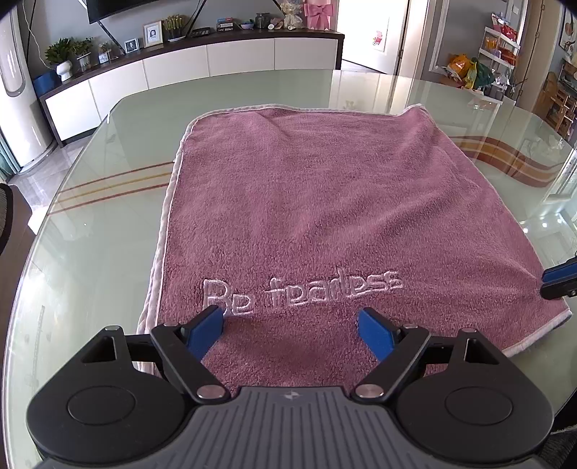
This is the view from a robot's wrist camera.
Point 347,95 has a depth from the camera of 39 centimetres.
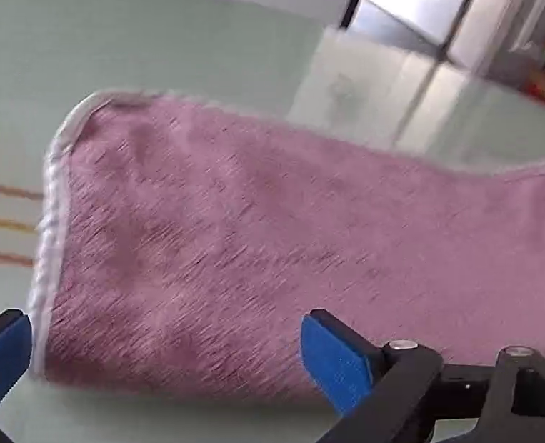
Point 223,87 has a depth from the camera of 39 centimetres.
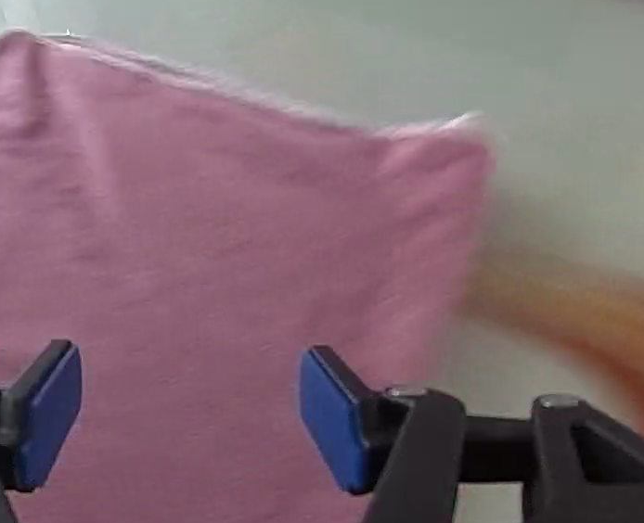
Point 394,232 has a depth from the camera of 36 centimetres.
